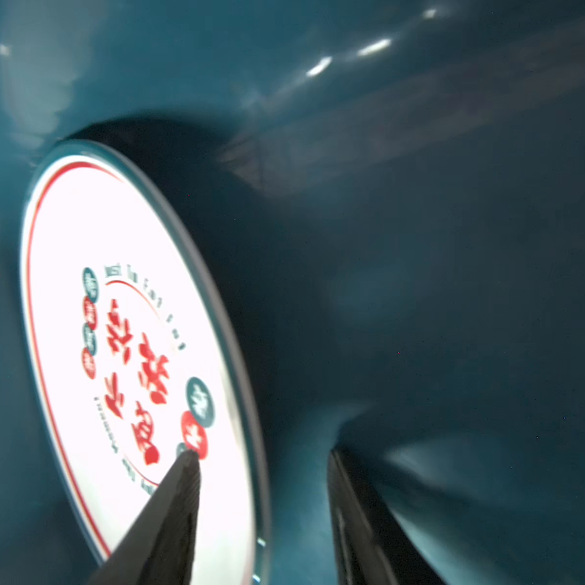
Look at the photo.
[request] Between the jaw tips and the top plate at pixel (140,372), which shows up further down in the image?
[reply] the jaw tips
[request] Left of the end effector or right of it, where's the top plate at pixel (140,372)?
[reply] left
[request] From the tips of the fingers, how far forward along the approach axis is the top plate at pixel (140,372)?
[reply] 0.056 metres
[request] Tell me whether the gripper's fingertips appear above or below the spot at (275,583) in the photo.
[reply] above
